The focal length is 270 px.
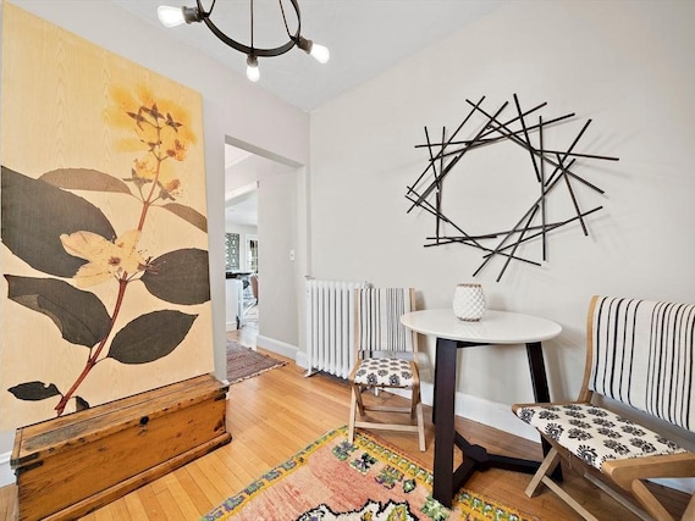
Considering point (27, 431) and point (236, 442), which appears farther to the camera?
point (236, 442)

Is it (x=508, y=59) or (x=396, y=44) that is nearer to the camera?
(x=508, y=59)

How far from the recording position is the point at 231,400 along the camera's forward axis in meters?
2.21

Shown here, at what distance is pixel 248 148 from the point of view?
8.12ft

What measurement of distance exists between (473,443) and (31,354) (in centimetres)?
243

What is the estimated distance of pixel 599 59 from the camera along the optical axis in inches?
56.6

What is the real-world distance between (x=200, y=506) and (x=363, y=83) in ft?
10.2

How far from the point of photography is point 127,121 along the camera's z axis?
177cm

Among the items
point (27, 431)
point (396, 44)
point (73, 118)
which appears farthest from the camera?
point (396, 44)

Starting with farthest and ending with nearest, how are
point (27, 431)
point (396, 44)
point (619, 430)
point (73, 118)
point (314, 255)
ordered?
point (314, 255) → point (396, 44) → point (73, 118) → point (27, 431) → point (619, 430)

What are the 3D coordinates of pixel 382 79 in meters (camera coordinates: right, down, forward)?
(0.31, -1.57, 2.36)

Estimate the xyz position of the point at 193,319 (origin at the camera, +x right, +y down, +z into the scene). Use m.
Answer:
(-1.08, 0.41, 1.97)

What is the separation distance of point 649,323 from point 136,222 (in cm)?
269

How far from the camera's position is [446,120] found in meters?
1.99

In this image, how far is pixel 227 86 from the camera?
231cm

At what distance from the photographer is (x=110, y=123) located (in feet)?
5.58

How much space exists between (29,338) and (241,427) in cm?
122

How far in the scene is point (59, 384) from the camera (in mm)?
1465

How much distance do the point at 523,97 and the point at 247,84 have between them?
2.19 meters

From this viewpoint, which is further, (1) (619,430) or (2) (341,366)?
(2) (341,366)

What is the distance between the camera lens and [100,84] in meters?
1.68

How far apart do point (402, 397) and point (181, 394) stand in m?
1.57

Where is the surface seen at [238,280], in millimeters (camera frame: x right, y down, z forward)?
(-1892, 340, 4860)
